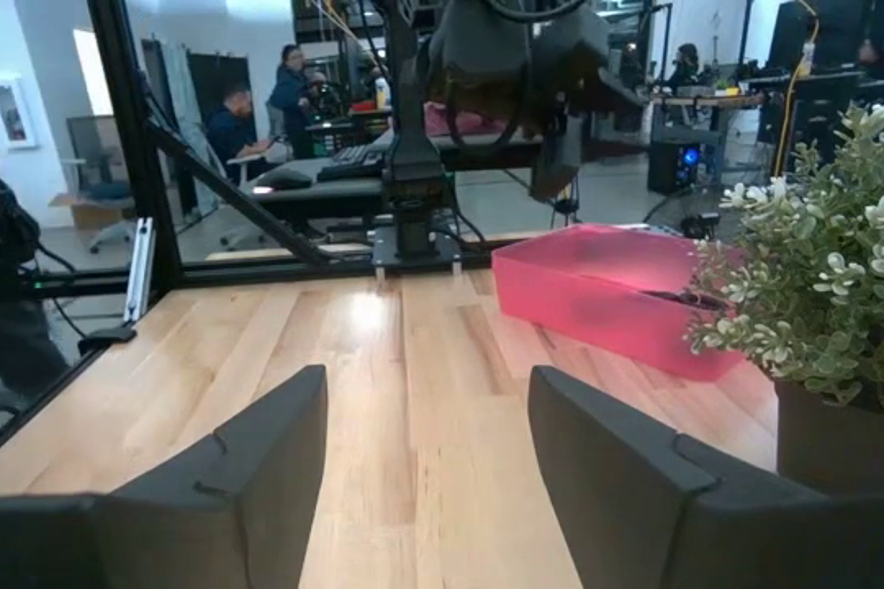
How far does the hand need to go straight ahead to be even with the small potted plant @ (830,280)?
12.4 cm in the pointing direction.

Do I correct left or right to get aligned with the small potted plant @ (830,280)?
Right.

